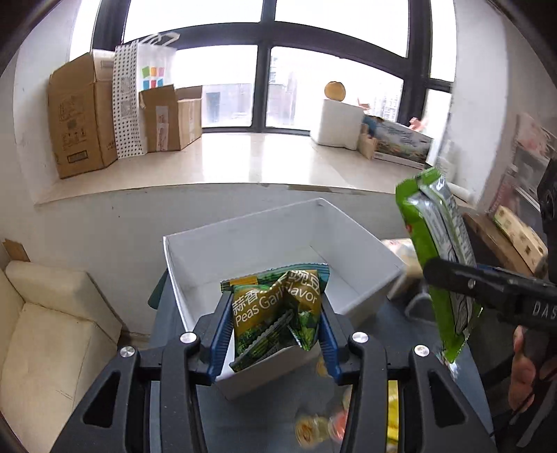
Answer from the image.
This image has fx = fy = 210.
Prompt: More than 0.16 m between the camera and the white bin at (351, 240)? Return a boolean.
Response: True

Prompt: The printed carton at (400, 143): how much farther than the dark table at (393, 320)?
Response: 0.324 m.

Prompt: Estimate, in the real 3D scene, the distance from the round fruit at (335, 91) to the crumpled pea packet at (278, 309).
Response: 0.811 m.

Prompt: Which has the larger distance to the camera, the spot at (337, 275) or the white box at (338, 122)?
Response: The white box at (338, 122).

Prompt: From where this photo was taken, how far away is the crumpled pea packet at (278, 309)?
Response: 0.112 m.

